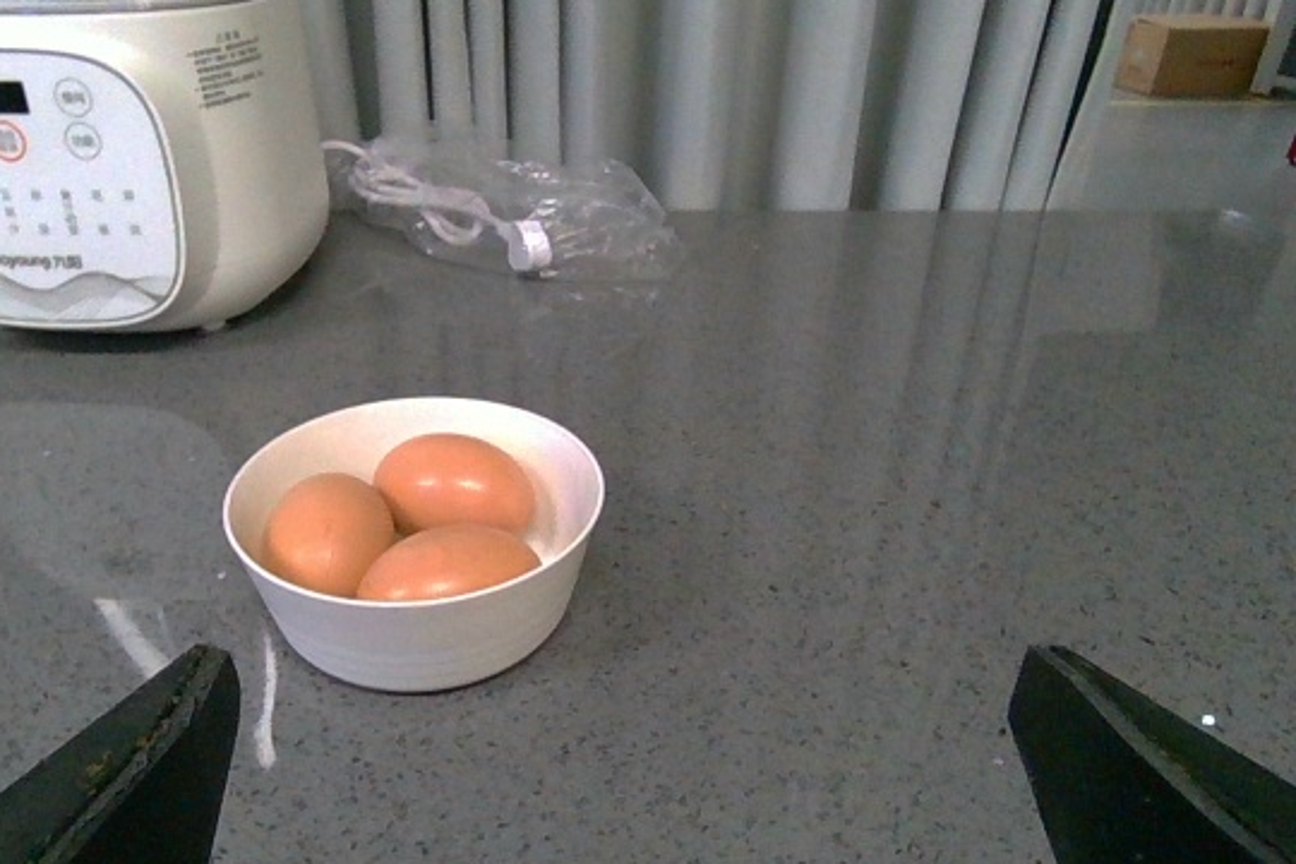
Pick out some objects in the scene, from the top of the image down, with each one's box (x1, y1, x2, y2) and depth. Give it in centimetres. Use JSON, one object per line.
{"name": "clear plastic bag", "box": [326, 137, 682, 283], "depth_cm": 63.2}
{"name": "white power cord", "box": [322, 139, 552, 271], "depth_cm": 62.7}
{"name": "white bowl", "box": [223, 396, 605, 691], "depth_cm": 26.9}
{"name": "brown egg", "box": [374, 432, 535, 535], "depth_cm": 31.9}
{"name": "brown egg", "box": [262, 473, 396, 598], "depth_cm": 29.0}
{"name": "brown egg", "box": [358, 523, 540, 602], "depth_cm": 27.2}

